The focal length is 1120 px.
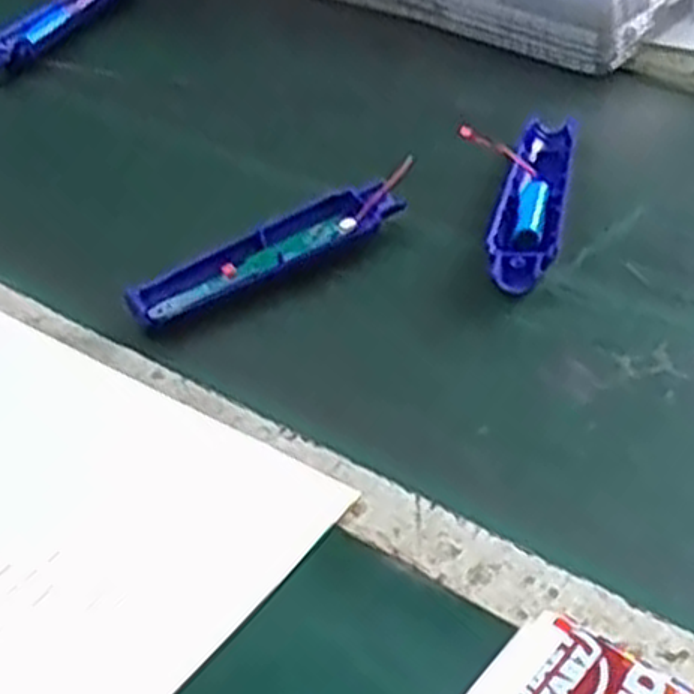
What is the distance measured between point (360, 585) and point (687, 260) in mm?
296

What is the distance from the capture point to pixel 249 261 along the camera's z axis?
668 millimetres

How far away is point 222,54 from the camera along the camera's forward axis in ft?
3.04

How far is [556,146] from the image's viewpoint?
73.4 centimetres

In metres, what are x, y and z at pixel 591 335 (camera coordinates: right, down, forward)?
(0.132, -0.006, 0.610)

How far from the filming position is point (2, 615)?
0.49 m

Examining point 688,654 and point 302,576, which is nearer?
point 688,654

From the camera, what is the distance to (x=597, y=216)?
2.274 feet

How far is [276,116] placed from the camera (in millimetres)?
876

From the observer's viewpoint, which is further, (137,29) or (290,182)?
(137,29)

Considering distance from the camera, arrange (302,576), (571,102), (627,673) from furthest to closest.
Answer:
1. (571,102)
2. (302,576)
3. (627,673)

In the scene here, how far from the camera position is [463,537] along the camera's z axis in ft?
1.64

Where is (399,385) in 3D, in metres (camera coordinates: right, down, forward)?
(0.028, 0.021, 0.591)

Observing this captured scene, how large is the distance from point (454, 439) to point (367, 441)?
0.04m

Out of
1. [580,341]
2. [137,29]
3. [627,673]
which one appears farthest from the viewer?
[137,29]

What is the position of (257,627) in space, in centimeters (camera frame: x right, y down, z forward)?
(-3.9, 12.0, 47.2)

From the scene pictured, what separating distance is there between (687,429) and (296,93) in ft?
1.50

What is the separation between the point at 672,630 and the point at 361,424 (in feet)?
0.65

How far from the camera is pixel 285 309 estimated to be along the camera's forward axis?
64.7 centimetres

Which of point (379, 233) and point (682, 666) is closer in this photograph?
point (682, 666)

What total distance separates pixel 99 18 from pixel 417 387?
0.55m

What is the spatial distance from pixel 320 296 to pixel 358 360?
0.205 ft

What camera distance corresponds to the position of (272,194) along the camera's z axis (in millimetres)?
854
